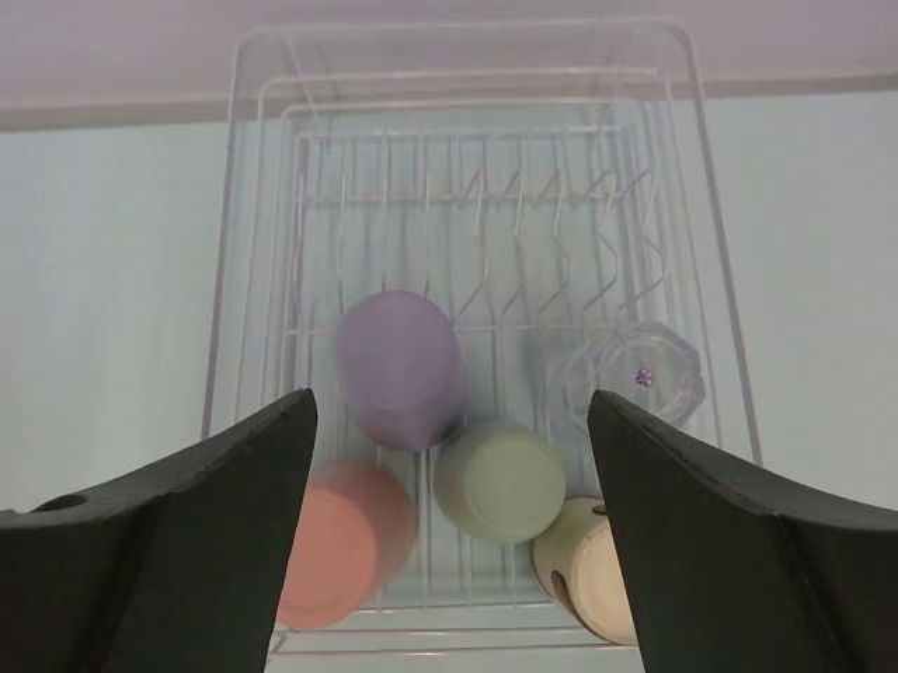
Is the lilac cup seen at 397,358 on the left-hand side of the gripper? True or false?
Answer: true
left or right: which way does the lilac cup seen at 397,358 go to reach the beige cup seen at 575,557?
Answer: right
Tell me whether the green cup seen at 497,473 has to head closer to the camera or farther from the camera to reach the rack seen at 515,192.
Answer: farther
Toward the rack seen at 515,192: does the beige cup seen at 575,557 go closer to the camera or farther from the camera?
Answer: farther
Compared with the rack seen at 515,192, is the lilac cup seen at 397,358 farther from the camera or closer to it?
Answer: closer
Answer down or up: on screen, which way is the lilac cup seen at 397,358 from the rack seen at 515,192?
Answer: down
